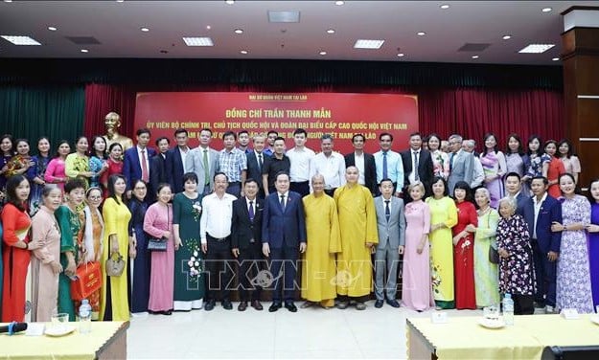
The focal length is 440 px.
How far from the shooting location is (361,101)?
325 inches

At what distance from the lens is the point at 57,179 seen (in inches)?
219

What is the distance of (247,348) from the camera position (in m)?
3.71

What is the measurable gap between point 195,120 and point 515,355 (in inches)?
276

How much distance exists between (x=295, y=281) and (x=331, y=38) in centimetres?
452

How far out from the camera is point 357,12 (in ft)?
21.2

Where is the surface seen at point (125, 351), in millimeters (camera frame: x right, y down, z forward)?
(-1029, 1015, 2574)

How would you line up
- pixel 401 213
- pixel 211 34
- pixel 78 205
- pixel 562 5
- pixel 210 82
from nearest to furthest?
pixel 78 205
pixel 401 213
pixel 562 5
pixel 211 34
pixel 210 82

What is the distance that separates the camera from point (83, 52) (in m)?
8.48

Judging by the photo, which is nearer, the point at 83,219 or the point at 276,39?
the point at 83,219

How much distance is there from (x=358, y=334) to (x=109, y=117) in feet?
17.9

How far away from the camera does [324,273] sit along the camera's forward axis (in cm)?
496

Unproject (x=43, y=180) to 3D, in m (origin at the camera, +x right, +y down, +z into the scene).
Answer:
(-3.51, 0.01, 5.98)

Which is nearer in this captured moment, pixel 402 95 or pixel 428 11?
pixel 428 11

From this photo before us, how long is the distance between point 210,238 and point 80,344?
112 inches

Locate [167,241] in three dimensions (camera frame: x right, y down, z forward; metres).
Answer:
(-1.45, 0.68, 4.80)

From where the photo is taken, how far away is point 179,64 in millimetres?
8938

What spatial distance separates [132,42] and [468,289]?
6817 millimetres

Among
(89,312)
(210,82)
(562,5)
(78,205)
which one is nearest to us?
(89,312)

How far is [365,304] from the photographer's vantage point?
508 cm

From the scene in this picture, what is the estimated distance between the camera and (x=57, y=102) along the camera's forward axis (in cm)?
923

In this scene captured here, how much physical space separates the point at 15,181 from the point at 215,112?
5077 millimetres

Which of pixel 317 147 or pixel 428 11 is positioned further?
pixel 317 147
